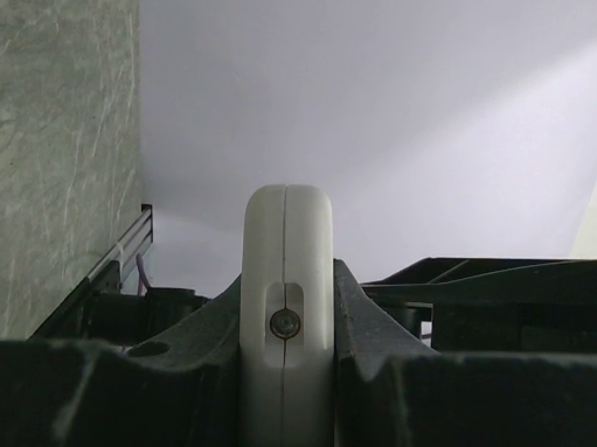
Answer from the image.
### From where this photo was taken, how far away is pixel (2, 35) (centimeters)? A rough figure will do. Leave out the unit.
36

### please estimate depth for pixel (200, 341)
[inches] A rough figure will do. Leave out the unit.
3

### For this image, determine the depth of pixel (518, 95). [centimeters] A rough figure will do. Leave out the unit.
80

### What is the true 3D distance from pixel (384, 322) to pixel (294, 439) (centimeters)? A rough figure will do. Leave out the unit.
3

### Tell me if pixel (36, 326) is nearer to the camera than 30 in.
yes

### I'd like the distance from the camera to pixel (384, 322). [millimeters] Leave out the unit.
92

